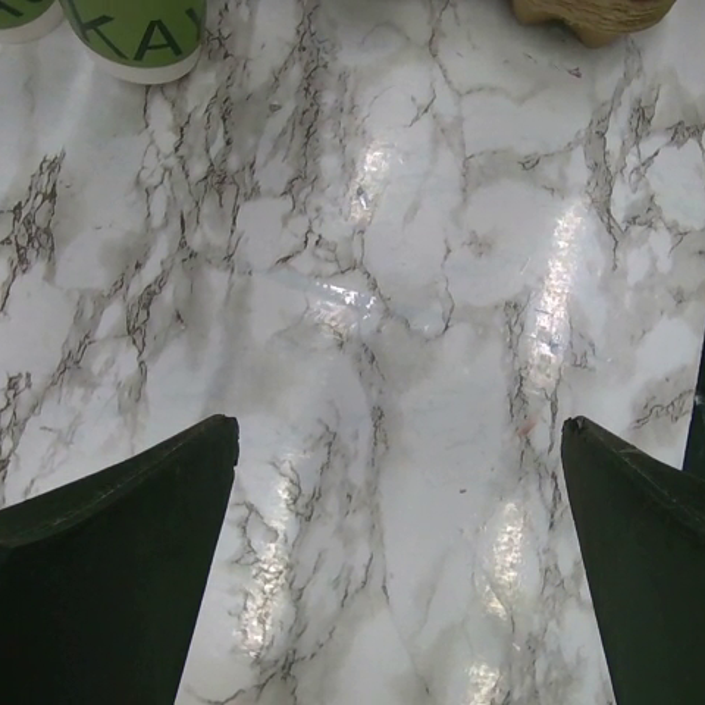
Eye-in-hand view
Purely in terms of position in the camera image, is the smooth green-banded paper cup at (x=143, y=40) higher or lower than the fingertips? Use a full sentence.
The smooth green-banded paper cup at (x=143, y=40) is higher in the camera image.
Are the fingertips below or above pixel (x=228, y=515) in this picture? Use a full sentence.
The fingertips appear above pixel (x=228, y=515) in the picture.
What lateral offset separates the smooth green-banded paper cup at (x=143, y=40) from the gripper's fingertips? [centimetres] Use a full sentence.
The TCP must translate sideways to align with the smooth green-banded paper cup at (x=143, y=40), by 13.0 centimeters to the left.
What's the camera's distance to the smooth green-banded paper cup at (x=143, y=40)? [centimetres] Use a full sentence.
The smooth green-banded paper cup at (x=143, y=40) lies at roughly 27.8 centimeters from the camera.
